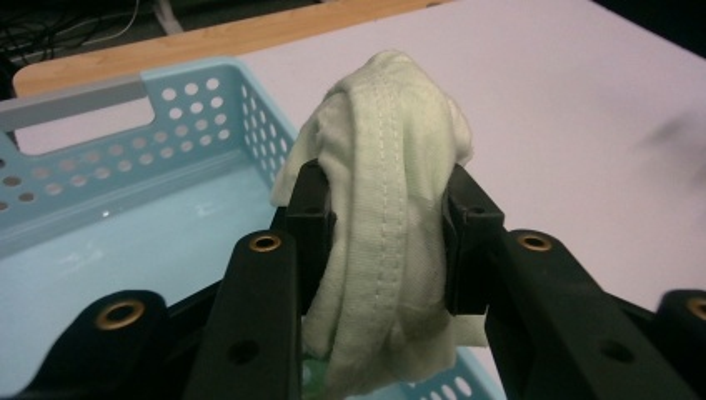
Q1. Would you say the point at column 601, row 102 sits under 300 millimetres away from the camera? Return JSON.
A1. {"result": false}

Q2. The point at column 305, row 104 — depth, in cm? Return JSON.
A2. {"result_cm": 36.7}

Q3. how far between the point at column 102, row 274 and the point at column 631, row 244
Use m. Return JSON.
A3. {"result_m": 0.417}

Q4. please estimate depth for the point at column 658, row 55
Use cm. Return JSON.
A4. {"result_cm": 52.9}

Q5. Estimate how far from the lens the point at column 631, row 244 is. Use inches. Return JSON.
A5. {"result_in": 12.3}

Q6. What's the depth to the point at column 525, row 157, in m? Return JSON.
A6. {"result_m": 0.362}

